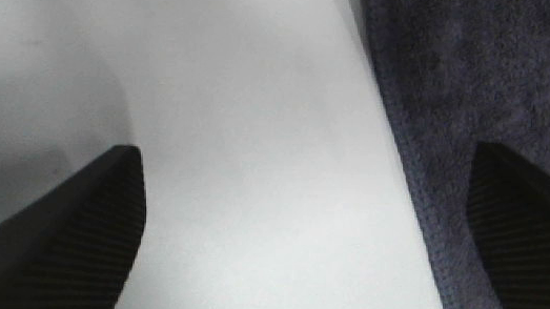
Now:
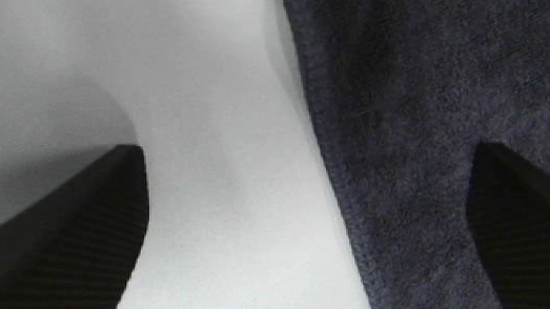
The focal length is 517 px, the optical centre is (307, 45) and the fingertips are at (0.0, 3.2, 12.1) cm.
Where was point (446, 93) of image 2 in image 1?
[503, 39]
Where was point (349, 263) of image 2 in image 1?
[404, 197]
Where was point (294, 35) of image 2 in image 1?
out of view
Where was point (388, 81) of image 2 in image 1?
[446, 24]
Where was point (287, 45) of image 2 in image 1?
out of view
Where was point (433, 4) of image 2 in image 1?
out of view
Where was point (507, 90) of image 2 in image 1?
out of view
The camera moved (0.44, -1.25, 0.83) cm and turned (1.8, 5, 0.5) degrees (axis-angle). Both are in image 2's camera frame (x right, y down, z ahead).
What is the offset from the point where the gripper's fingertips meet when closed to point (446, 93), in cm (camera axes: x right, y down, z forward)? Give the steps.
Same point in image 1: (503, 39)
Lens distortion: small
With the camera's turn undone = (503, 39) rotated by (-1.8, -5, -0.5) degrees = (453, 54)
Parallax in y = 54 - 93 = -39 px
Pixels from centre = 54 - 45 = 9 px
Depth = (focal length * move down - pixels from centre * move ahead) / parallax = (517 * (-1.25) - 9 * 0.83) / (-39) = (-646.25 - 7.47) / (-39) = -653.72 / (-39) = 16.8 cm
Right of the camera = (x - centre x) * depth / focal length = (446 - 307) * 16.8 / 517 = 4.5 cm
Down from the camera = (y - centre y) * depth / focal length = (93 - 45) * 16.8 / 517 = 1.6 cm
Offset = (right, down, depth) - fingertips = (4.5, 1.6, 16.8) - (0.0, 3.2, 12.1) = (4.5, -1.6, 4.7) cm
Is that point where the fingertips would close? no
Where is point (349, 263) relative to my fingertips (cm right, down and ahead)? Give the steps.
Same point in image 1: (404, 197)
Lens distortion: small
With the camera's turn undone = (404, 197) rotated by (-1.8, -5, -0.5) degrees = (360, 212)
Parallax in y = 212 - 263 = -51 px
Pixels from centre = 212 - 45 = 167 px
Depth = (focal length * move down - pixels from centre * move ahead) / parallax = (517 * (-1.25) - 167 * 0.83) / (-51) = (-646.25 - 138.61) / (-51) = -784.86 / (-51) = 15.4 cm
Right of the camera = (x - centre x) * depth / focal length = (349 - 307) * 15.4 / 517 = 1.3 cm
Down from the camera = (y - centre y) * depth / focal length = (263 - 45) * 15.4 / 517 = 6.5 cm
Offset = (right, down, depth) - fingertips = (1.3, 6.5, 15.4) - (0.0, 3.2, 12.1) = (1.3, 3.3, 3.3) cm
Is that point where the fingertips would close? no
